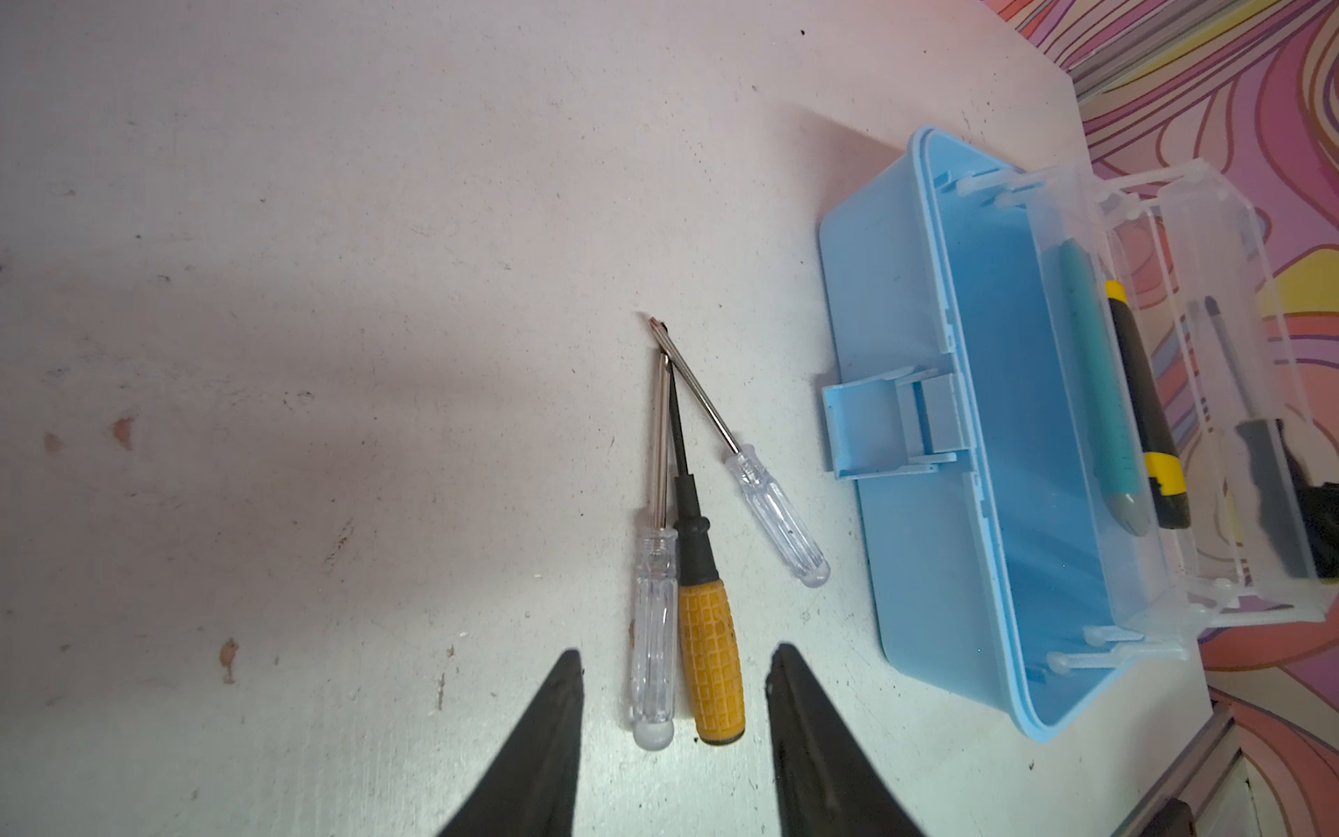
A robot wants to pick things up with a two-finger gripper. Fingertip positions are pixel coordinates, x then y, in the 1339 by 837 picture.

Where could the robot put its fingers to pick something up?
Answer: [[607, 631], [740, 596]]

